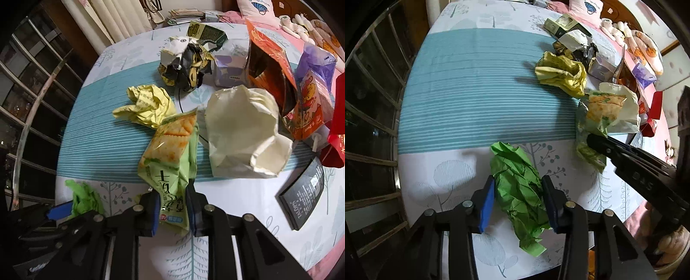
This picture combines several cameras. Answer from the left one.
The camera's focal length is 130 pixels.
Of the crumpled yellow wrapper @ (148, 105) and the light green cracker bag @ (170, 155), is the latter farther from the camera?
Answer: No.
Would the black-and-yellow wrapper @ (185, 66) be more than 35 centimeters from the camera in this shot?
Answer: No.
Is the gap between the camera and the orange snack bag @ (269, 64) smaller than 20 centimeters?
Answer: Yes.
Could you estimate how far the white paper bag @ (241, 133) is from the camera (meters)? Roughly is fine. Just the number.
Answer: 0.08
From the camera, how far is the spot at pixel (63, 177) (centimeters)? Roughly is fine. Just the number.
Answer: 19
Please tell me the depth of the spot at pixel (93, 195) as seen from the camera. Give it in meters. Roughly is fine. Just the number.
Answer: 0.15
